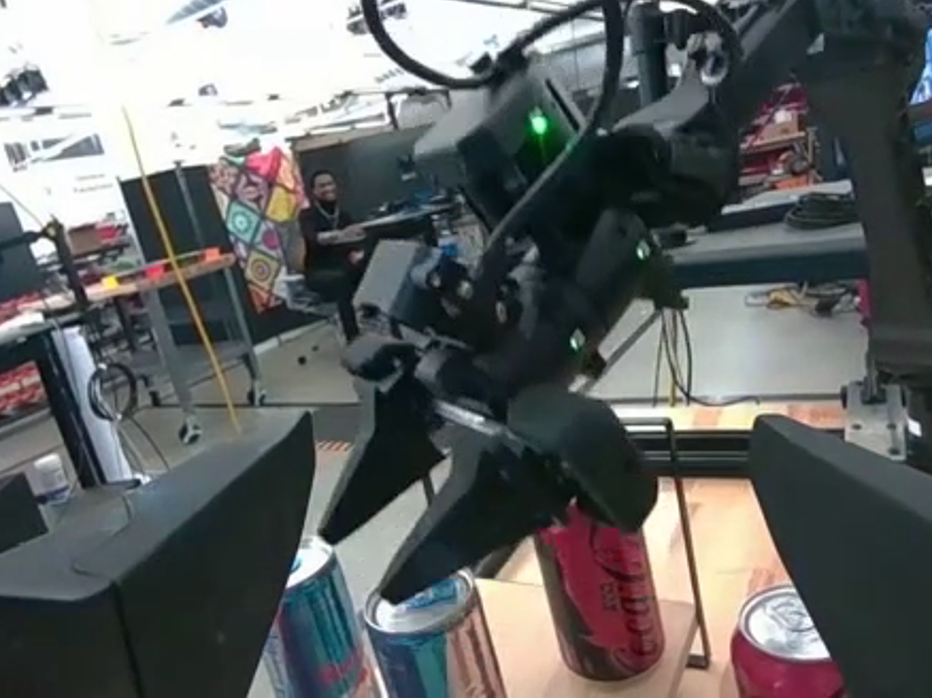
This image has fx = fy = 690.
After a quarter turn to the left, which edge would the blue can @ (x=318, y=662) be closer to, the bottom or top? -> bottom
Do you agree or disagree: the gripper isn't to the left of the blue can @ (x=318, y=662) in the wrist camera image. -> agree
